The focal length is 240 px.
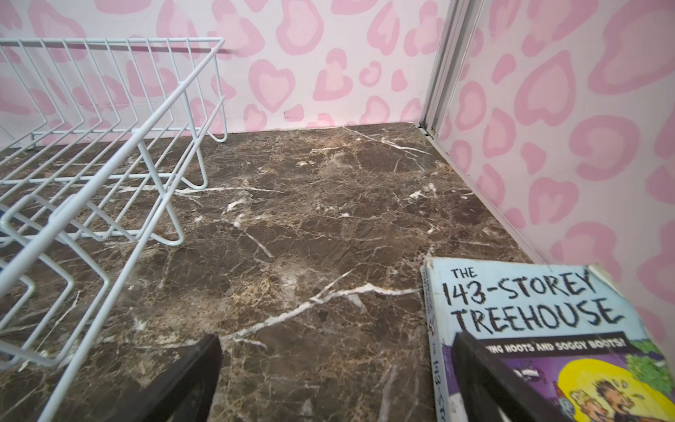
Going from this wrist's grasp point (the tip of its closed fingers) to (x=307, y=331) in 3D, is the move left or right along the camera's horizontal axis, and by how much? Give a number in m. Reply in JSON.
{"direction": "left", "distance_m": 0.020}

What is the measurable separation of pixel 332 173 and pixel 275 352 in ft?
0.692

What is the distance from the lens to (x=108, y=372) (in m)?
0.160

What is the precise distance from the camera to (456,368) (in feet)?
0.298

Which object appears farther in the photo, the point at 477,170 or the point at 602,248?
the point at 477,170

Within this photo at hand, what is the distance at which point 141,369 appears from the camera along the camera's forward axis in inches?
6.37

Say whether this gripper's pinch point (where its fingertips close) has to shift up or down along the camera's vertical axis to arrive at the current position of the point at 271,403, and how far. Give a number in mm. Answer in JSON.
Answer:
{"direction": "down", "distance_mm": 65}

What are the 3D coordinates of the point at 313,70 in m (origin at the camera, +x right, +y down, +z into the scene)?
(-0.036, -0.218, 0.388)

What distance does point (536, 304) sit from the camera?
173 millimetres

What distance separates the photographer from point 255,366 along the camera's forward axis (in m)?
0.165

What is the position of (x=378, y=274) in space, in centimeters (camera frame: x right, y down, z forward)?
(4.0, 5.4, 21.7)

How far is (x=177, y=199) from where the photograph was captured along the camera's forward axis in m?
0.277

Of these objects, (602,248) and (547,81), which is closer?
(602,248)

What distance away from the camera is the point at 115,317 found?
185mm

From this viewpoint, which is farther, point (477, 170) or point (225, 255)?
point (477, 170)

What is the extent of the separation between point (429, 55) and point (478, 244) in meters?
0.326

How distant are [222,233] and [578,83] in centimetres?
39.9

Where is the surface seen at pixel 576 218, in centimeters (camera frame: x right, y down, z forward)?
(26.6, 0.7, 26.0)

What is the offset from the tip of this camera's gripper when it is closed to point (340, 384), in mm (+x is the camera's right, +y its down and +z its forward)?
(4, 59, 65)

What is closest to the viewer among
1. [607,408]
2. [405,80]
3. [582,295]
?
[607,408]

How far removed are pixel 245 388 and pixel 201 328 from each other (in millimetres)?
56

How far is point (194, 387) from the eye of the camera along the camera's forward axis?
79 millimetres

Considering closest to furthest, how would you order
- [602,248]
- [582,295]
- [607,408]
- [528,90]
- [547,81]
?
[607,408]
[582,295]
[602,248]
[547,81]
[528,90]

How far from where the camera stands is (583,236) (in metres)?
0.255

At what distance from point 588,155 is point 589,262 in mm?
106

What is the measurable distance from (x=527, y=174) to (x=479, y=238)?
13.6 centimetres

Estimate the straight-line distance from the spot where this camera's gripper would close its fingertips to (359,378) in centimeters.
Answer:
9.0
